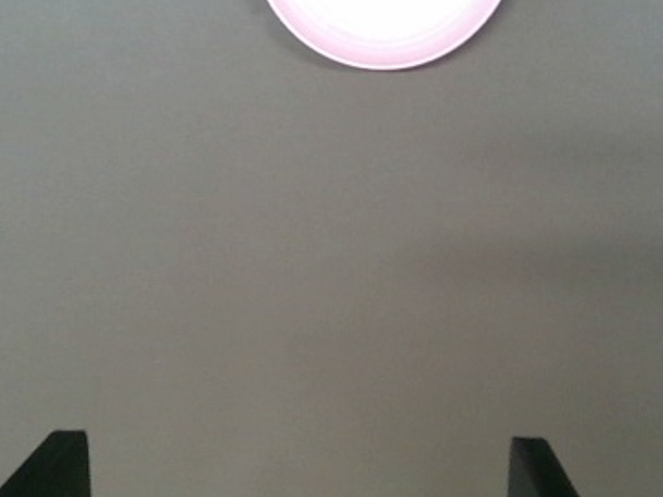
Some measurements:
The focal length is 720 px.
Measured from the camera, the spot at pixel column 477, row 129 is 57.5 centimeters away.
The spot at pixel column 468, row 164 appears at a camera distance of 58.3 centimeters.
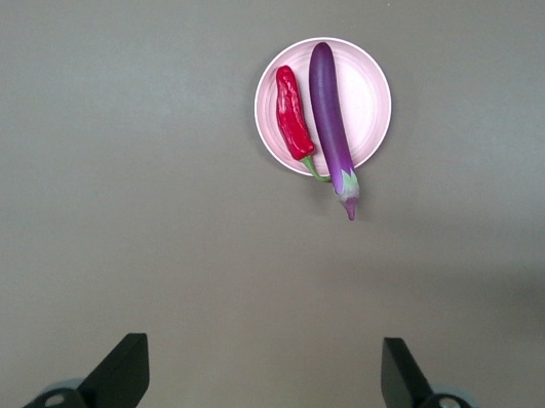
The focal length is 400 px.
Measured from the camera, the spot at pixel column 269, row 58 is 60.0 centimeters away.
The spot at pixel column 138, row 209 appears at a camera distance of 64.8 centimeters.
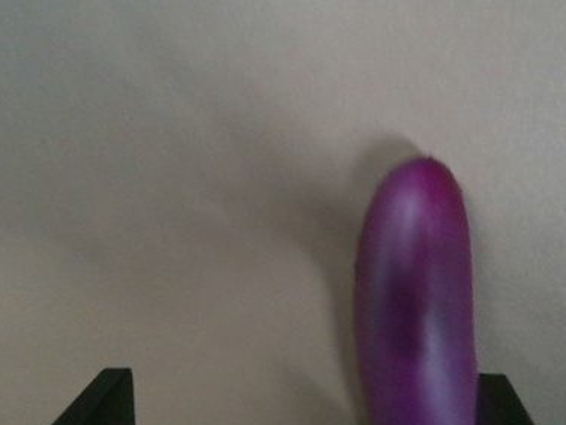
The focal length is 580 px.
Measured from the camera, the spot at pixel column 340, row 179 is 21.0 centimeters away.
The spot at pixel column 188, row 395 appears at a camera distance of 24.0 centimeters.
